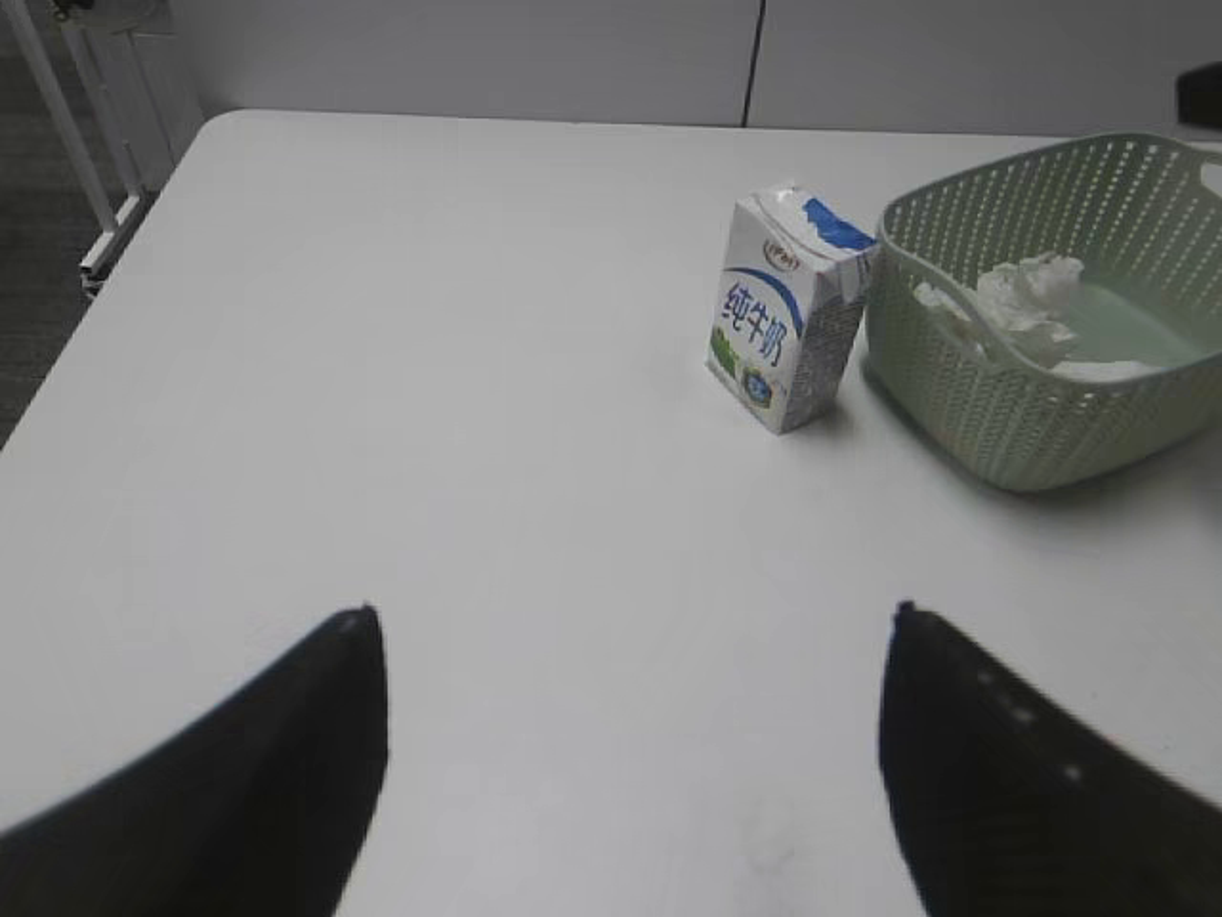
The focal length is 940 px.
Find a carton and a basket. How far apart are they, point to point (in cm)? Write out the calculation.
Carton: at (787, 308), depth ≈ 41.8 cm
Basket: at (1041, 327), depth ≈ 46.3 cm
Offset across the image ≈ 13.2 cm
Depth offset = 46.3 - 41.8 = 4.5 cm
Total distance = √(offset across the image² + depth offset²) = √(13.2² + 4.5²) = 13.9 cm
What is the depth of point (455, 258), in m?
0.565
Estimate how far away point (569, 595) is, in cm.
40.0
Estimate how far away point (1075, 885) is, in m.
0.074
